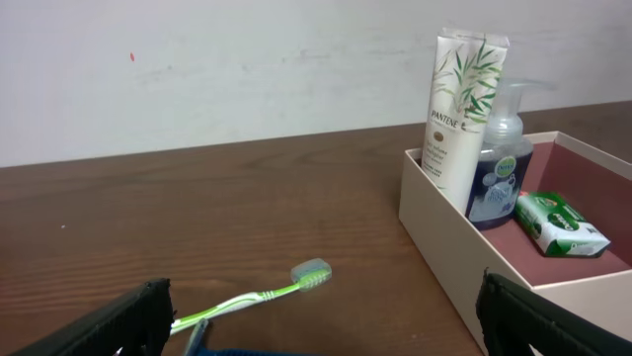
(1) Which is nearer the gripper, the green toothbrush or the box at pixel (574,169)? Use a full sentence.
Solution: Relative to the fingertips, the closer of the box and the green toothbrush is the green toothbrush.
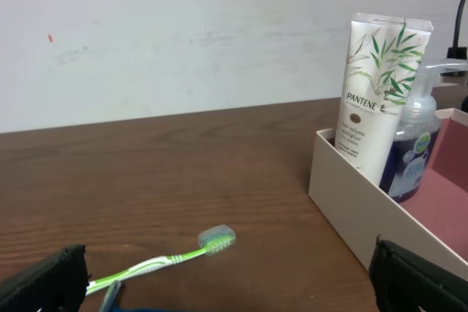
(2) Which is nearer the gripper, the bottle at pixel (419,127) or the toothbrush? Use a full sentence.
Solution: Relative to the fingertips, the closer of the toothbrush and the bottle at pixel (419,127) is the toothbrush.
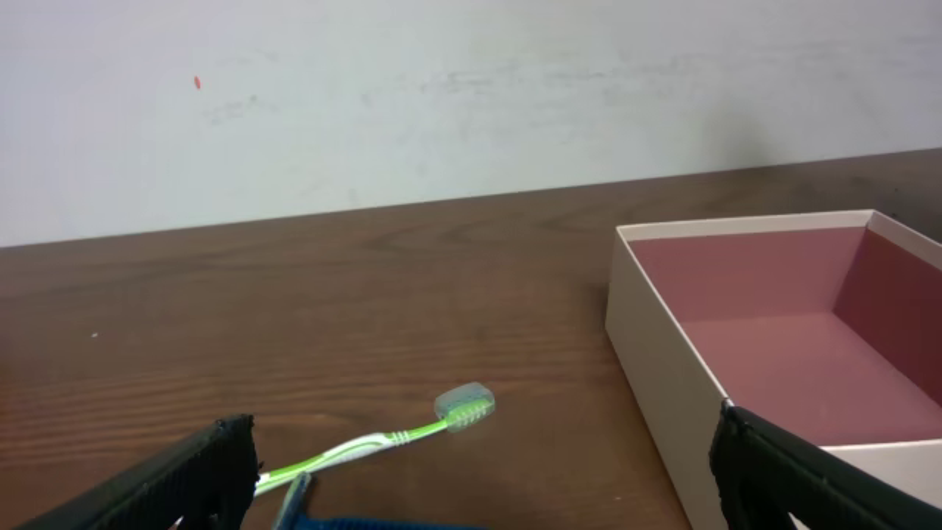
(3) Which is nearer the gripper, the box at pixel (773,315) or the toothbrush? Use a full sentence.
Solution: Relative to the fingertips, the closer of the toothbrush and the box is the toothbrush.
